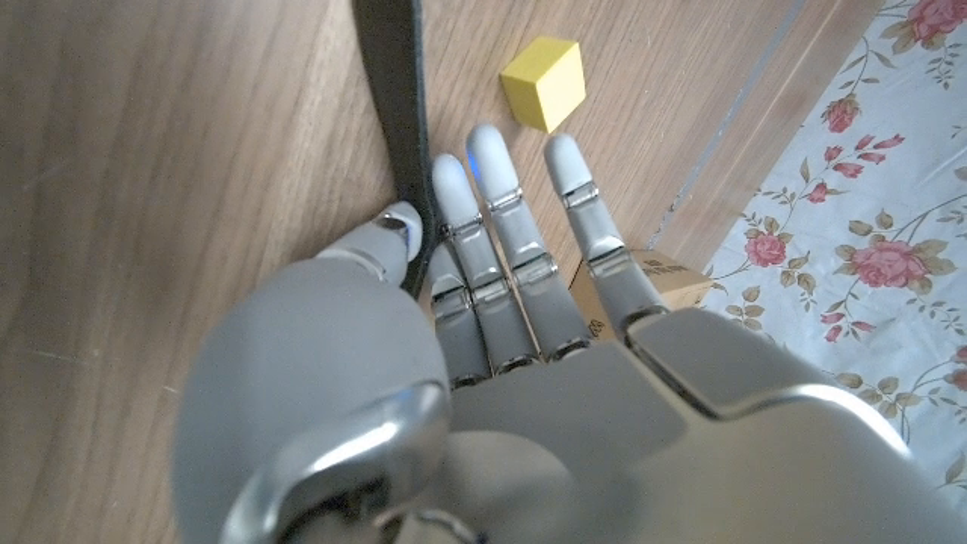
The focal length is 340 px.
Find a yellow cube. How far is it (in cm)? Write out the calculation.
Position in the image: (541, 77)
Edge pixels: (519, 54), (573, 107)
Span in the image = sqrt((573 - 519)^2 + (107 - 54)^2) = 76 px
True span ≈ 3.4 cm
Distance = focal length * true span / span in the image = 340 * 3.4 / 76 = 15.2 cm
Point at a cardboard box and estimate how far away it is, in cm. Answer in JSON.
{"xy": [683, 286], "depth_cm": 29.2}
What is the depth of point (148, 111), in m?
0.099
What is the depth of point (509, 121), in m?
0.179
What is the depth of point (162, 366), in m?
0.134
